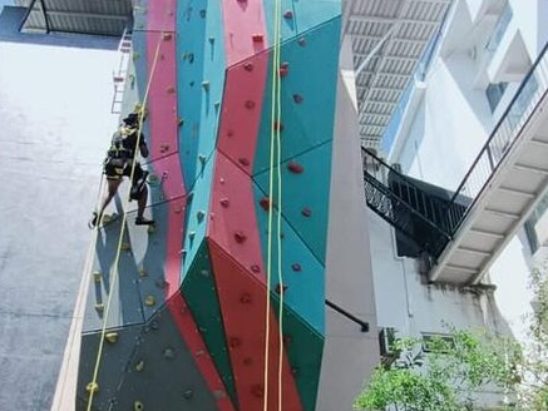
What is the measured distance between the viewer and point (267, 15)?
305 inches

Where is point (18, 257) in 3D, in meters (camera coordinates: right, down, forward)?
(-4.35, 0.88, 10.27)

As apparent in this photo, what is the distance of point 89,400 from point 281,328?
2.17m

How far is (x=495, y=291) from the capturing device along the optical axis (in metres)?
13.2

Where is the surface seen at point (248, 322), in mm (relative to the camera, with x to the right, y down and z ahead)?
(-266, 1226, 6491)

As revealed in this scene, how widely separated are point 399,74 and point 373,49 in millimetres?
1466

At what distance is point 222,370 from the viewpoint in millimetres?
6570

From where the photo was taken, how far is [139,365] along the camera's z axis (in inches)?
254

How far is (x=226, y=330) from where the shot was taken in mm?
6472

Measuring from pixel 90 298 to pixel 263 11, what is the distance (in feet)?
13.3

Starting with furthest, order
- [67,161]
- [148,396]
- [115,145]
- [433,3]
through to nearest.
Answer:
[433,3], [67,161], [115,145], [148,396]

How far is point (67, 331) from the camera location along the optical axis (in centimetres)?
963

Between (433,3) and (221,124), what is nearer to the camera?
(221,124)

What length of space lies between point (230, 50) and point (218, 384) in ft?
12.3

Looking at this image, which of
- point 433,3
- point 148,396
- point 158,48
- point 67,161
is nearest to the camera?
point 148,396

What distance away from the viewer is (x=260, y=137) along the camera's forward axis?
7.20 metres

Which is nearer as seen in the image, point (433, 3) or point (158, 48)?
point (158, 48)

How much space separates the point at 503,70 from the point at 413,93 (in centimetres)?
513

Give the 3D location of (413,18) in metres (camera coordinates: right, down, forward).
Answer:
(3.24, -4.39, 15.12)

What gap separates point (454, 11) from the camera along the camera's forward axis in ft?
58.0

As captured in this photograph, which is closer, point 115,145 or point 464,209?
point 115,145

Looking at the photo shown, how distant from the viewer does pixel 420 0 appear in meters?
14.7

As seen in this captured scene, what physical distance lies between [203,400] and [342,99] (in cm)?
695
